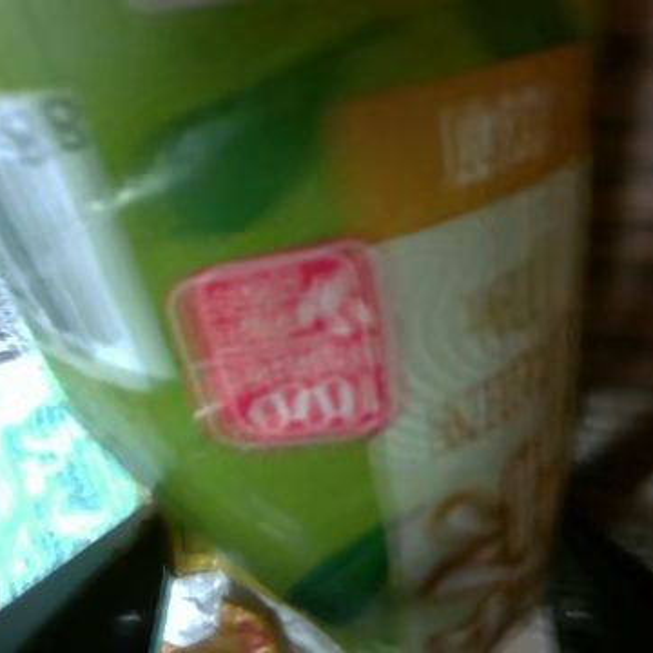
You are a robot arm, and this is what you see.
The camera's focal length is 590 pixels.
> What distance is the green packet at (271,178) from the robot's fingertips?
approximately 64 mm
